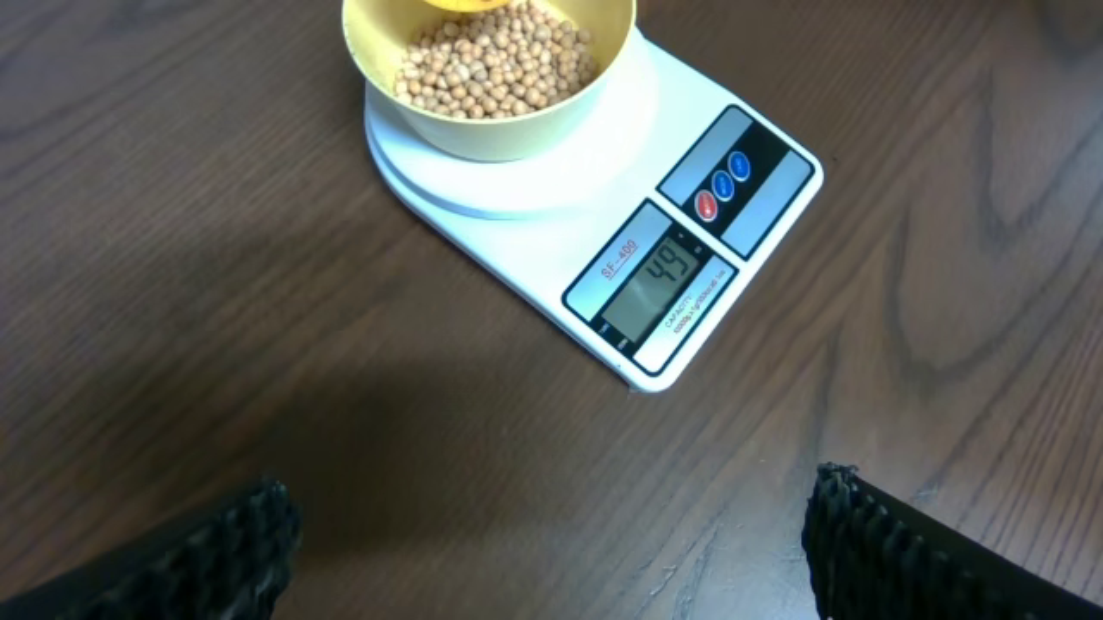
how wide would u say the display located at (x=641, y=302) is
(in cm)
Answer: 1.9
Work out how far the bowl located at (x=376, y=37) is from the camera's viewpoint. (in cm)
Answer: 24.1
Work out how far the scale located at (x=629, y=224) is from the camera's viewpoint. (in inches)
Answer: 10.2
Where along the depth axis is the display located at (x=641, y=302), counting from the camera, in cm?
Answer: 25.1
